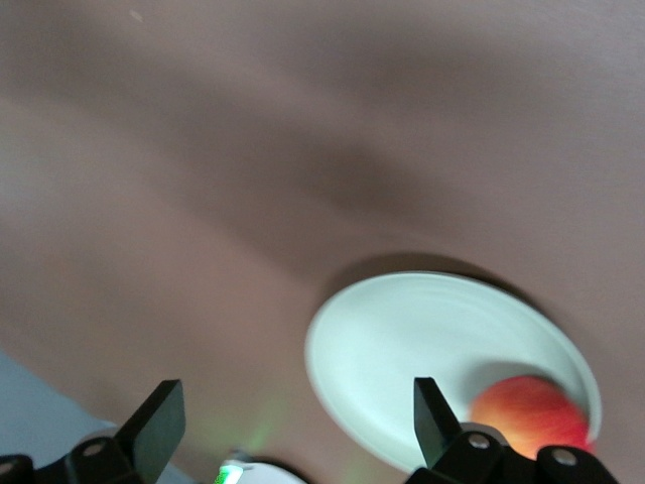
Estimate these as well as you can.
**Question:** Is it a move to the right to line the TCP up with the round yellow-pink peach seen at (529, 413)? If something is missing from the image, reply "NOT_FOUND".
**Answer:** Yes.

